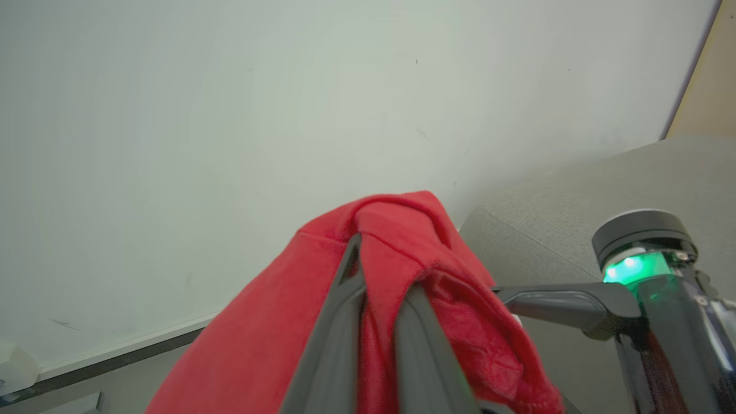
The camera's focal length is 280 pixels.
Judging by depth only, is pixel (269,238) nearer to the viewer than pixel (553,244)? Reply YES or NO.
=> NO
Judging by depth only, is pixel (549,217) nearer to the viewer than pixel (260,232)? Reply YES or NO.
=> YES
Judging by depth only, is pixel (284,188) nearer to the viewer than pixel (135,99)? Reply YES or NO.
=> NO
